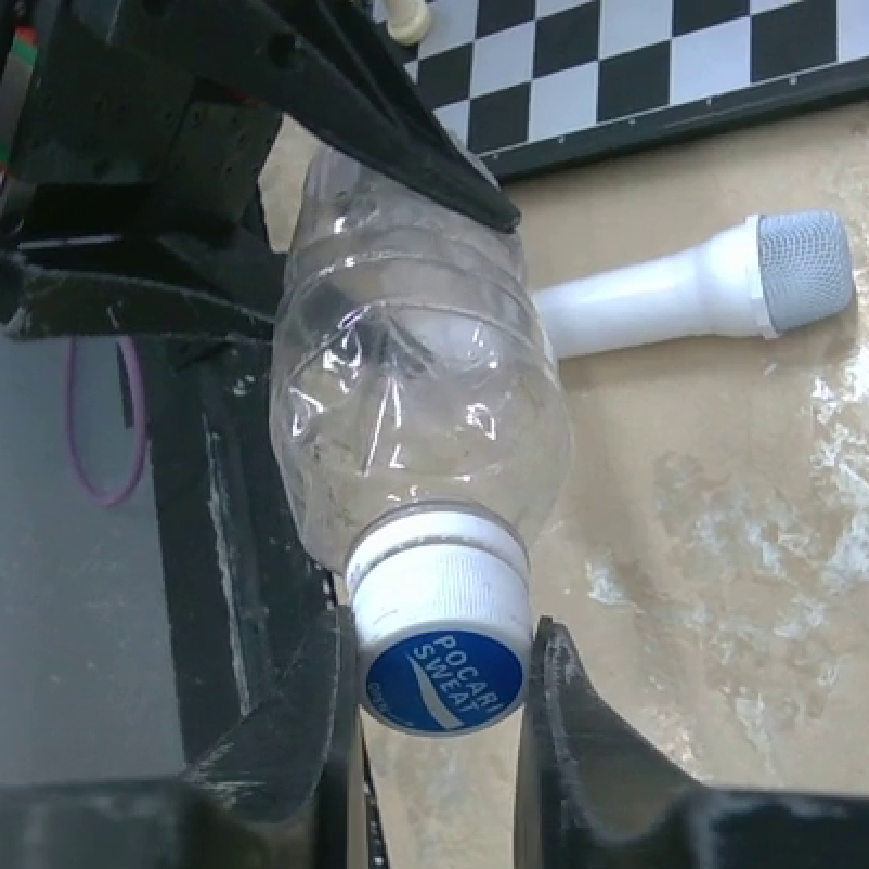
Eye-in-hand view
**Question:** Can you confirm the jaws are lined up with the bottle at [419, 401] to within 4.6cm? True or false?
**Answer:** True.

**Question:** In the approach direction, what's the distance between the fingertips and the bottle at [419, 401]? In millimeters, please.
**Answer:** 38mm or so.

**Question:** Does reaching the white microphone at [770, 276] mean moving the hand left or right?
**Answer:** From what I can see, right.

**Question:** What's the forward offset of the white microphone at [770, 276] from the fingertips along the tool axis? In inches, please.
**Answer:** 7.9in forward.

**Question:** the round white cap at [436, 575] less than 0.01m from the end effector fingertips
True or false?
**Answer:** False.

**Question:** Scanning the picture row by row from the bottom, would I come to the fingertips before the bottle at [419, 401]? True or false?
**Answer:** True.

